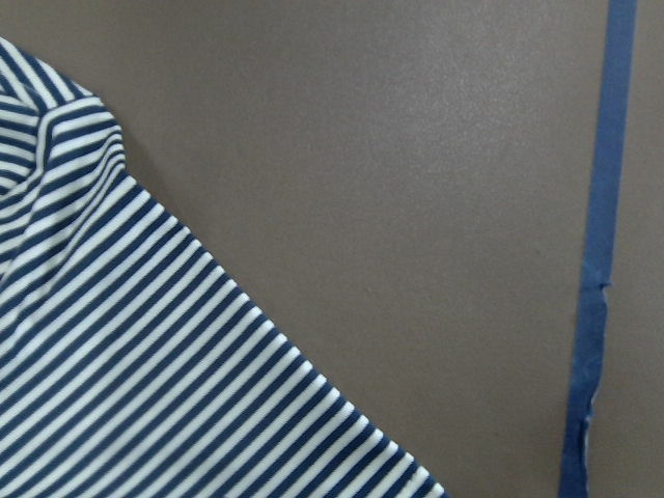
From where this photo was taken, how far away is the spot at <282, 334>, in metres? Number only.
0.161
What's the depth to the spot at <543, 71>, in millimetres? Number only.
175
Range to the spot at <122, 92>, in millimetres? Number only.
177
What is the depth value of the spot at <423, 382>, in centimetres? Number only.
16.1
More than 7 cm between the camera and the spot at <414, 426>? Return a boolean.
true
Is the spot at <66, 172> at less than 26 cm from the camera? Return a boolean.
true
